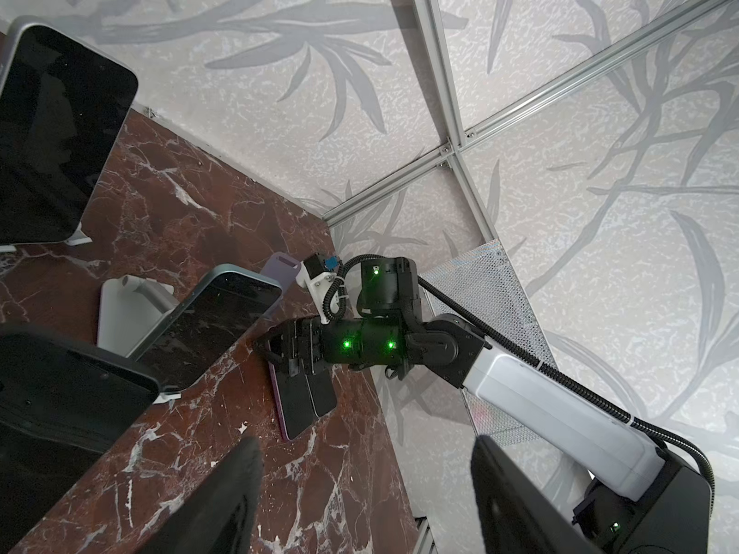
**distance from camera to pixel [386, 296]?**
about 37.8 cm

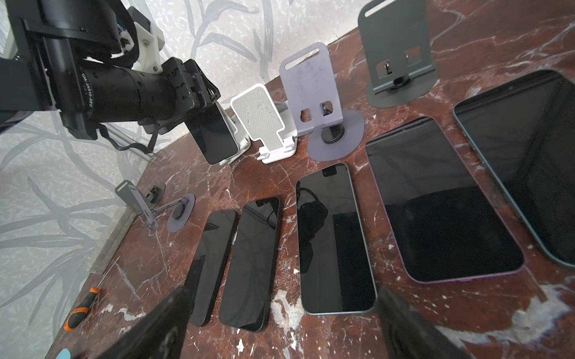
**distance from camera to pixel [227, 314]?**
about 24.1 cm

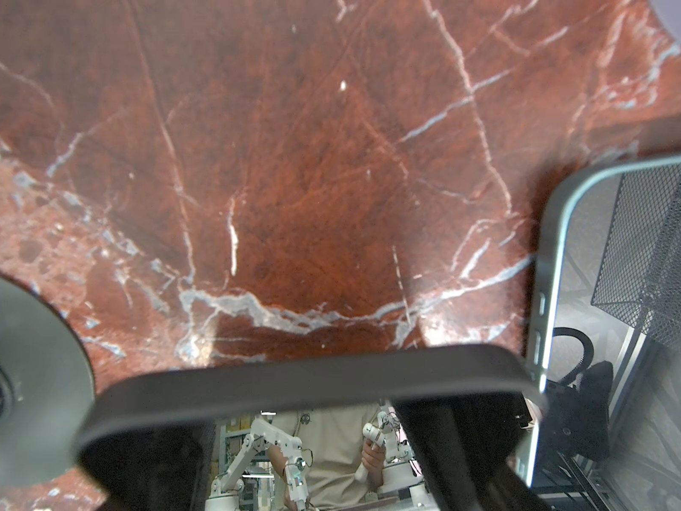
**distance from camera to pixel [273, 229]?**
about 7.8 cm

